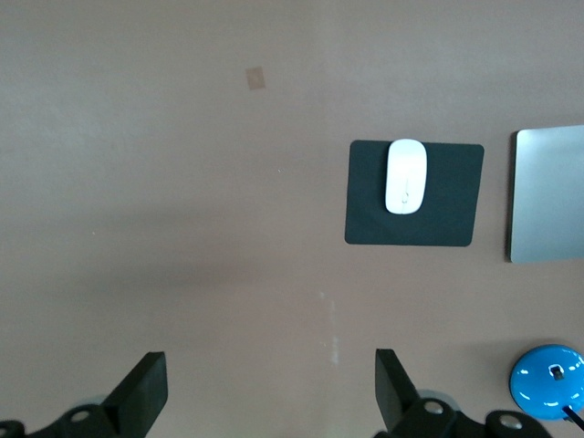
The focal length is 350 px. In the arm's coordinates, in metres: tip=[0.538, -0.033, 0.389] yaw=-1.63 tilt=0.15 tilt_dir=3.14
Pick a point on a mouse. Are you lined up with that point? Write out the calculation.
Mouse: pixel (406, 155)
Going straight down, the gripper lands at: (285, 203)
Gap right in the picture ≈ 0.181 m
Gap up in the picture ≈ 0.071 m
Picture right, in the arm's axes = (cos(yaw), sin(yaw)) = (cos(-1.63), sin(-1.63)) = (-0.059, -0.998)
Picture up, in the arm's axes = (-sin(yaw), cos(yaw)) = (0.998, -0.059)
Move = gap right × picture right + gap up × picture up = 0.181 × (-0.059, -0.998) + 0.071 × (0.998, -0.059) = (0.060, -0.185) m
Goal = tip + move = (0.538, -0.033) + (0.060, -0.185) = (0.598, -0.218) m
Length of the move = √(0.060² + (-0.185)²) = 0.194 m
Lined up (within 0.02 m)? 0.194 ≥ 0.02, so no
